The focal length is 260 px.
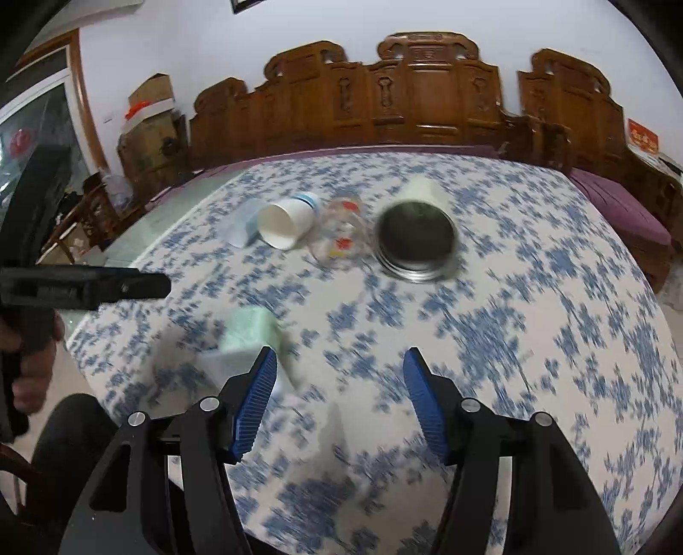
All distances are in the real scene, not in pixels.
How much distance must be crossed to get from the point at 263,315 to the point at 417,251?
0.594ft

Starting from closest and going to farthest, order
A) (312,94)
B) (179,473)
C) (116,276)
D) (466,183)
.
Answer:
1. (116,276)
2. (179,473)
3. (466,183)
4. (312,94)

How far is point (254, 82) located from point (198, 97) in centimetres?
54.9

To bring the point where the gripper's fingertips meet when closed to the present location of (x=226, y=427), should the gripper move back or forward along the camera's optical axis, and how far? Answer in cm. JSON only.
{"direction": "back", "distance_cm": 6.0}

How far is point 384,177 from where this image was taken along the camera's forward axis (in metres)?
0.524

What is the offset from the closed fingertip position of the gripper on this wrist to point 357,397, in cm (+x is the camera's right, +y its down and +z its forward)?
(1.3, 4.9, 6.5)

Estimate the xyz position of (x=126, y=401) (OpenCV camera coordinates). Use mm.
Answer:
(-247, 131, 208)

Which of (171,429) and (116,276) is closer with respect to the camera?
(171,429)

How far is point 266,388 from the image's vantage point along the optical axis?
4.05 inches

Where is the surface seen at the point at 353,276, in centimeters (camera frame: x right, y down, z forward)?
(1.6, -1.3, 30.1)

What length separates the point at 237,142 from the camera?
4.990ft

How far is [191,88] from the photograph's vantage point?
137.6 cm

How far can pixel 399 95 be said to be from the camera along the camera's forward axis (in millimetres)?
1051

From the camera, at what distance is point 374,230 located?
10.27 inches

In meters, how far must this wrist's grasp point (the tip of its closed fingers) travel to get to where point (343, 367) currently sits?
0.093

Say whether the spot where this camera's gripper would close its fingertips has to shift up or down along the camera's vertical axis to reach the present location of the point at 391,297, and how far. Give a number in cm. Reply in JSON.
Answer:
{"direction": "up", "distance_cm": 2.7}

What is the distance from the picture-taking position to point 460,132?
103.7cm

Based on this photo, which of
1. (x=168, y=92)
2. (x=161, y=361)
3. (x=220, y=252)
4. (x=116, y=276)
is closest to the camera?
(x=116, y=276)

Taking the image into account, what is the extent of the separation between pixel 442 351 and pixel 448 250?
0.358ft

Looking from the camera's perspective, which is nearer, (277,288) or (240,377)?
(240,377)

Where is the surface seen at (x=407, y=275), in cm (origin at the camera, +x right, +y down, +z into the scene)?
(7.3, -1.4, 27.9)

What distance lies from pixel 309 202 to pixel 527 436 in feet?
1.217

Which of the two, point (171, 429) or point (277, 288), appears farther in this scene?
point (277, 288)

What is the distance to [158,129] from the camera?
4.574ft

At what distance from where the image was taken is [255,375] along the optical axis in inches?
3.77

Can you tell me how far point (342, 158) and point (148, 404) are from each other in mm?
721

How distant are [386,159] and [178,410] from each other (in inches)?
26.73
